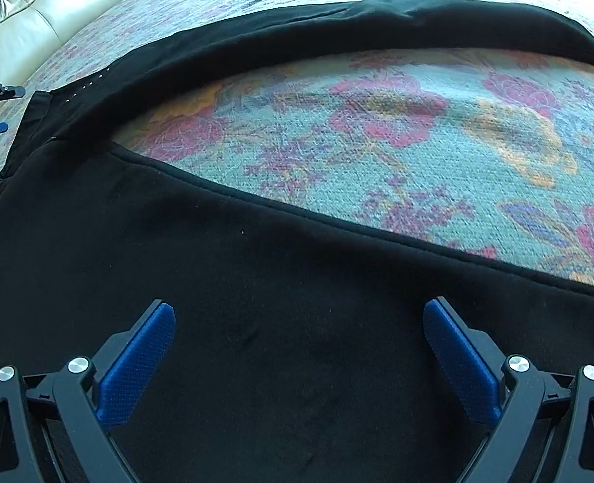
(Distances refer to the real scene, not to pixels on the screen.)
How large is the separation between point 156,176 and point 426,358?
0.178m

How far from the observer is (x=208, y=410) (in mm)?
106

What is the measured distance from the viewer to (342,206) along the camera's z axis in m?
0.144

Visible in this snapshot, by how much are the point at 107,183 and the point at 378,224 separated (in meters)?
0.183

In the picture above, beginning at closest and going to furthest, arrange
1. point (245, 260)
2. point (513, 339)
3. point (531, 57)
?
1. point (513, 339)
2. point (245, 260)
3. point (531, 57)

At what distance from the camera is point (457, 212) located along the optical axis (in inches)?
5.10

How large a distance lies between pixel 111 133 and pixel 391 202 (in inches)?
9.41

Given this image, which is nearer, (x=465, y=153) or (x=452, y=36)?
(x=465, y=153)

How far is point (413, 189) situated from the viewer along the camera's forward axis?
0.461ft

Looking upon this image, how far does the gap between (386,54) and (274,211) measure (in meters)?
0.166

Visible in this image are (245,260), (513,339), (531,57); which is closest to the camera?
(513,339)

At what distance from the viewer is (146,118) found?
21.9cm

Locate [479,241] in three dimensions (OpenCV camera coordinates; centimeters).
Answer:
(8.3, 0.2, 12.0)

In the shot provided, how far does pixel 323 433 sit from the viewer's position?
9.6 centimetres

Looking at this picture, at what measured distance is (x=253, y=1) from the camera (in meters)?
0.350

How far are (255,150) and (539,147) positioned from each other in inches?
7.05

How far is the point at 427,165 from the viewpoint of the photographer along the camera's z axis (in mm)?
146

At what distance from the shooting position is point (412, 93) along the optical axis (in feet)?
0.560

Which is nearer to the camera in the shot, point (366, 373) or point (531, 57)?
point (366, 373)

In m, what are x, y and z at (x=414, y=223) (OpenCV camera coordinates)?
(0.054, -0.008, 0.132)

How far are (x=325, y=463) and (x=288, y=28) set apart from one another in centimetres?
27.6

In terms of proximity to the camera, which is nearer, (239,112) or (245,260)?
(245,260)

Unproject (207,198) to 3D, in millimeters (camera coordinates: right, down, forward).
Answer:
(-48, -23, 157)
